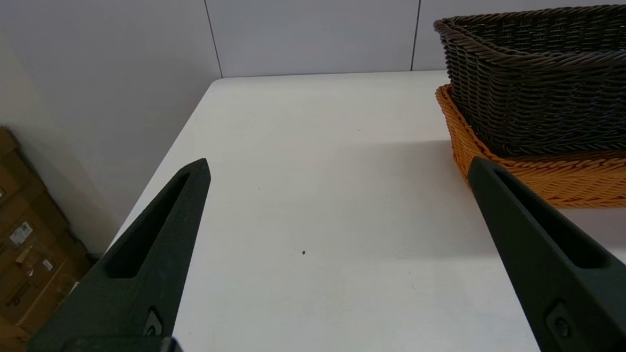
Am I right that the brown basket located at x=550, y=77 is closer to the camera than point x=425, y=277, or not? Yep
